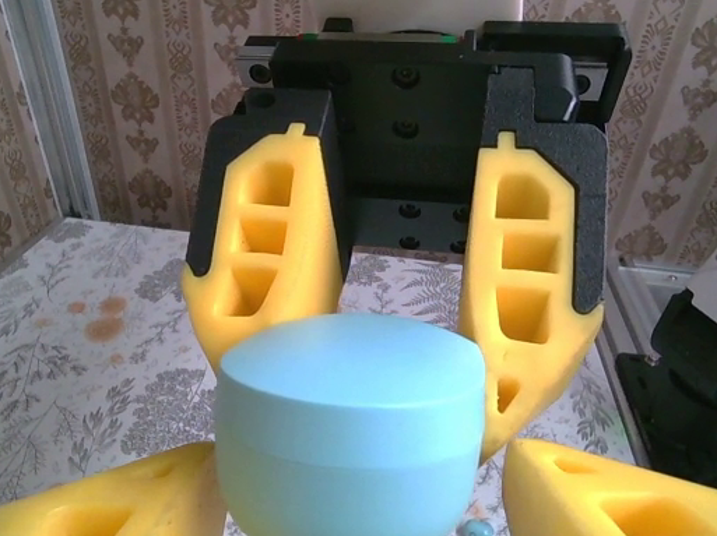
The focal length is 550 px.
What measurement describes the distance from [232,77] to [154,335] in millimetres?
342

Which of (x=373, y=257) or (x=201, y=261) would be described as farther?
(x=373, y=257)

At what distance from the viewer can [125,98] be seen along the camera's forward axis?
731mm

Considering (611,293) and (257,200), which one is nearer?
(257,200)

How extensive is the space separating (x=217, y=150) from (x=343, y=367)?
2.64 inches

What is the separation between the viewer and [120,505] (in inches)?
2.76

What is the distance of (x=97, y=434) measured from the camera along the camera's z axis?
0.467m

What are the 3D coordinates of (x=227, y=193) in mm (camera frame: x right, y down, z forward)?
(-28, -16, 115)

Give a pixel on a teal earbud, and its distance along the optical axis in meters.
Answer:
(477, 532), 0.406 meters

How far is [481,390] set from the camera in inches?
2.96

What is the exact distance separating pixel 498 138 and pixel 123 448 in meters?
0.451

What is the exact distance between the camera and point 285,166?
117 millimetres

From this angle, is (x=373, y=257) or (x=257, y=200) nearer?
(x=257, y=200)

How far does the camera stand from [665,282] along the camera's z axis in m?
0.710

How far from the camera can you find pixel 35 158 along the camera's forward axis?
0.745 m

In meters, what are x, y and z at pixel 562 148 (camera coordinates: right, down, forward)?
(0.041, -0.024, 0.110)

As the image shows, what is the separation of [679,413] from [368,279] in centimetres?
35.9

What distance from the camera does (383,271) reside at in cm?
69.9
